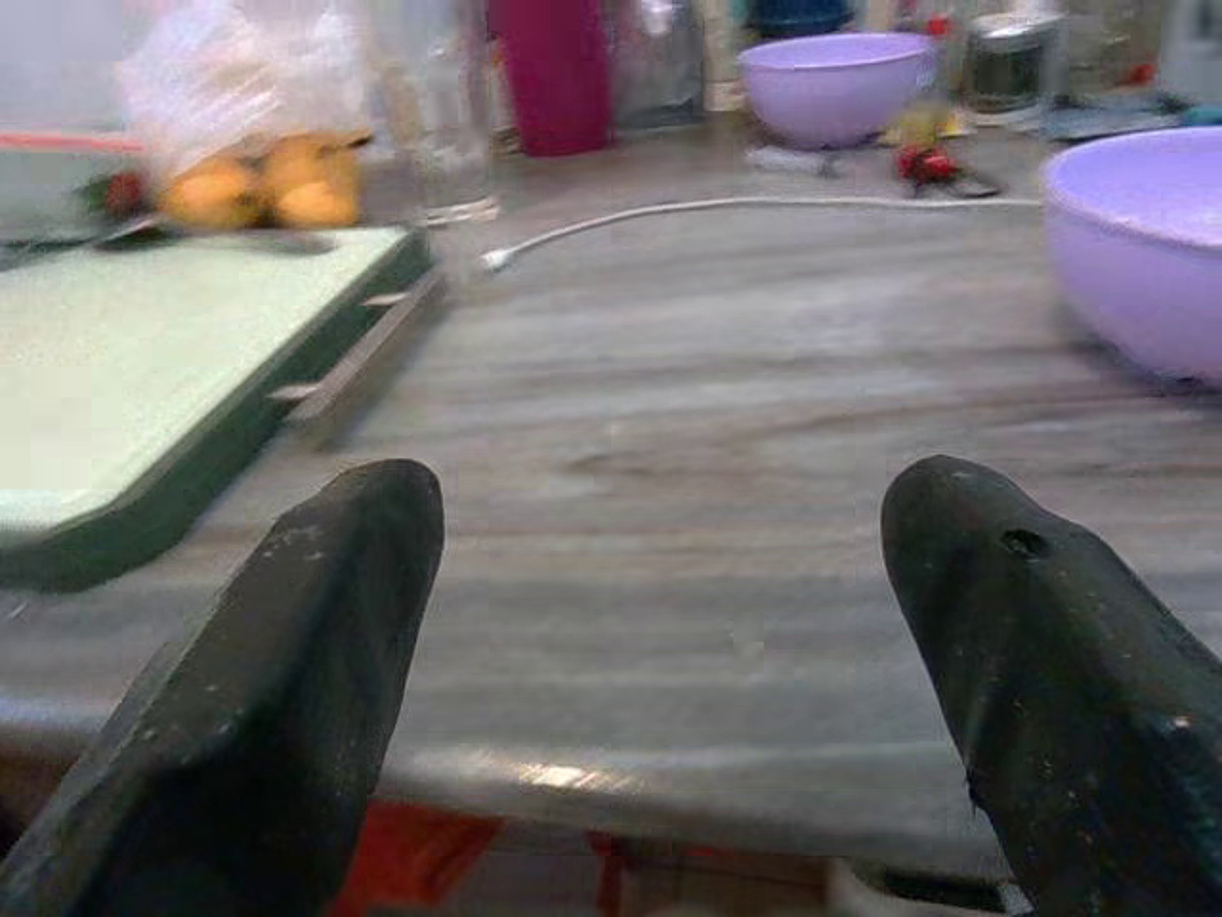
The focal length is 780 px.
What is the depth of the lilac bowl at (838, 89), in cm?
52.0
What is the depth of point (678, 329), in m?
0.337
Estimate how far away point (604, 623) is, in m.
0.195
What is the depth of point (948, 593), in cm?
8.6
